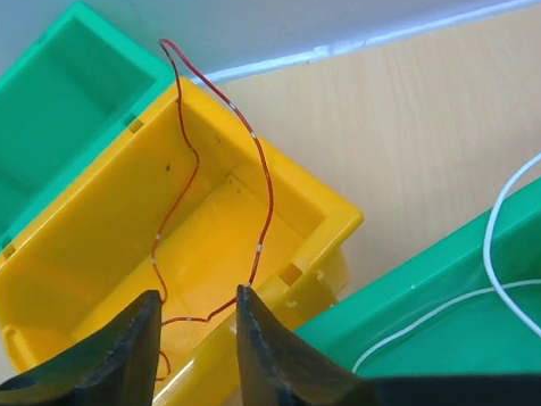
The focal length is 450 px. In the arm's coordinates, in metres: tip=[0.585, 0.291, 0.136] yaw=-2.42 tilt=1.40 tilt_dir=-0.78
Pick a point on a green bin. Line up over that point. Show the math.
Green bin: at (83, 82)
Spot straight below the gripper: (223, 320)
Gap right in the picture ≈ -0.109 m
Gap up in the picture ≈ 0.194 m
Picture right, in the arm's axes = (cos(yaw), sin(yaw)) = (cos(-2.42), sin(-2.42)) = (-0.751, -0.661)
Picture up, in the arm's axes = (-sin(yaw), cos(yaw)) = (0.661, -0.751)
Move = gap right × picture right + gap up × picture up = -0.109 × (-0.751, -0.661) + 0.194 × (0.661, -0.751) = (0.210, -0.074) m
Target = tip + move = (0.585, 0.291) + (0.210, -0.074) = (0.795, 0.217) m
Distance to move = √(0.210² + (-0.074)²) = 0.223 m
Already lined up (within 0.02 m)? 0.223 ≥ 0.02, so no
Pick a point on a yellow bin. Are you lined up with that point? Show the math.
Yellow bin: at (76, 266)
Spot straight below the gripper: (223, 320)
Gap right in the picture ≈ -0.095 m
Gap up in the picture ≈ 0.052 m
Picture right, in the arm's axes = (cos(yaw), sin(yaw)) = (cos(-2.42), sin(-2.42)) = (-0.751, -0.661)
Picture up, in the arm's axes = (-sin(yaw), cos(yaw)) = (0.661, -0.751)
Move = gap right × picture right + gap up × picture up = -0.095 × (-0.751, -0.661) + 0.052 × (0.661, -0.751) = (0.106, 0.024) m
Target = tip + move = (0.585, 0.291) + (0.106, 0.024) = (0.691, 0.315) m
Distance to move = √(0.106² + 0.024²) = 0.109 m
Lined up (within 0.02 m)? 0.109 ≥ 0.02, so no
